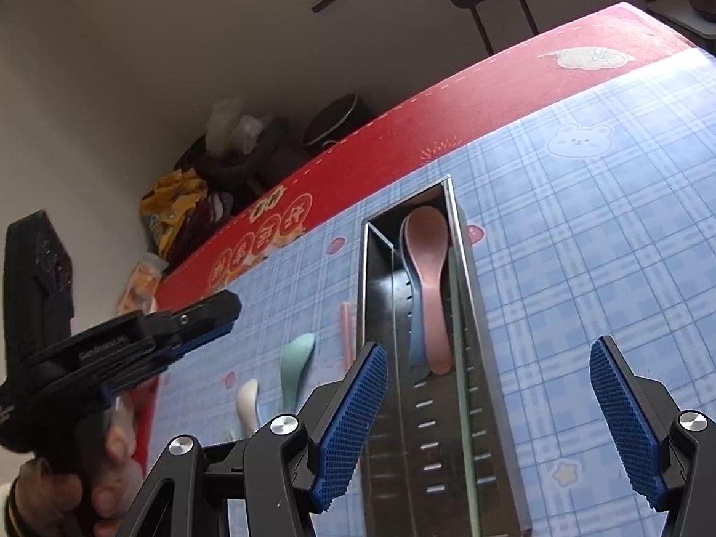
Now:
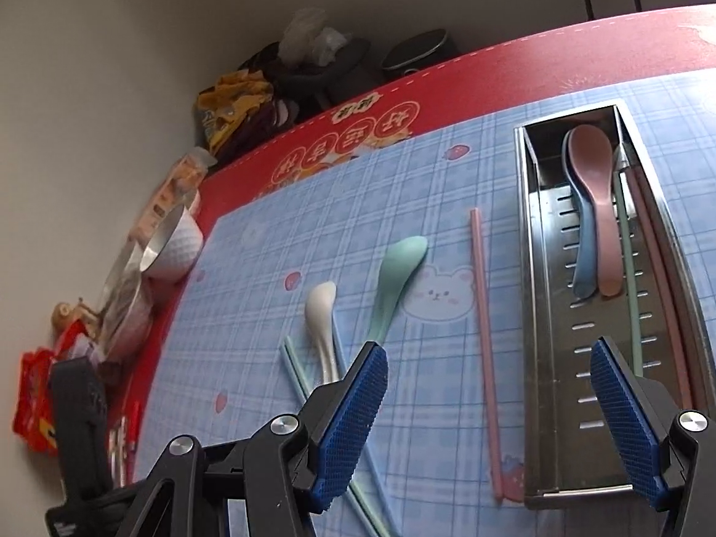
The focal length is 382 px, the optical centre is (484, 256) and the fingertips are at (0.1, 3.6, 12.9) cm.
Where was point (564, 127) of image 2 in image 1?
[403, 214]
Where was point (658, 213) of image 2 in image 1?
[468, 291]
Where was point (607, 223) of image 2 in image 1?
[432, 307]
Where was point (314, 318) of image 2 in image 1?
[243, 413]
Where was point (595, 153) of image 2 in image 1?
[429, 234]
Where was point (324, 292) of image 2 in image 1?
[249, 389]
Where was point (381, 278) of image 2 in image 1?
[282, 375]
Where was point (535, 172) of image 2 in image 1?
[389, 258]
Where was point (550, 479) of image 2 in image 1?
[405, 535]
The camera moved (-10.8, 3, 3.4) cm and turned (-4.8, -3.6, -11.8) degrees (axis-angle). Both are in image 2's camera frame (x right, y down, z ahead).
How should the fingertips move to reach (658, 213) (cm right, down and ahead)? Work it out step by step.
In image 1: (468, 291)
Lens distortion: too large to triangulate
Estimated depth: about 21.6 cm
Right of the camera: about 10.7 cm
Down from the camera: about -2.6 cm
Offset = (right, down, depth) - fingertips = (10.7, -2.6, 21.6) - (0.1, 3.6, 12.9) = (10.6, -6.2, 8.7) cm
Would closing now pinch that exact spot? no
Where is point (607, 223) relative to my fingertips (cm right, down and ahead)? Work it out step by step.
In image 1: (432, 307)
Lens distortion: small
Without the rotation = (432, 307) rotated by (4.8, 3.6, 11.8) degrees = (450, 266)
Parallax in x = 450 - 607 = -157 px
Pixels from centre = 450 - 484 = -34 px
Depth = (focal length * move right - pixels from centre * move ahead) / parallax = (382 * (-10.8) - (-34) * 3.4) / (-157) = (-4125.6 - (-115.6)) / (-157) = -4010 / (-157) = 25.5 cm
Right of the camera: about 8.6 cm
Down from the camera: about -2.2 cm
Offset = (right, down, depth) - fingertips = (8.6, -2.2, 25.5) - (0.1, 3.6, 12.9) = (8.5, -5.8, 12.6) cm
Would closing now pinch that exact spot? no
